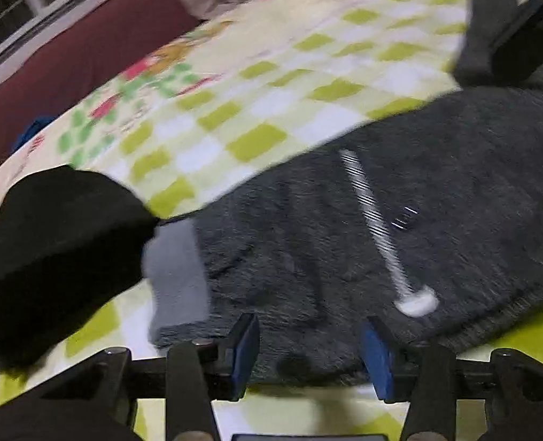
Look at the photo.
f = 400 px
**Question:** Checking: how far is the white drawstring at pixel 375,218 from my camera right now in centimetres?
**Answer:** 22.3 cm

**Question:** The folded black garment at pixel 49,256 and the pants at pixel 439,202: which of them is farther from the lens?
**Answer:** The folded black garment

**Question:** What's the depth of pixel 468,215 in this frame in centimetres?
**Answer:** 19.5 cm

**Question:** camera to pixel 428,75 distance pls
I need it in centimetres.
**Answer:** 36.6 cm

**Question:** Can you measure the white drawstring at pixel 375,218 to the pants at pixel 439,202 in centimetres?
**Answer:** 3.8 cm

**Question:** What distance is there between the folded black garment at pixel 49,256 and pixel 193,416 in centimetres?
**Answer:** 24.5 cm

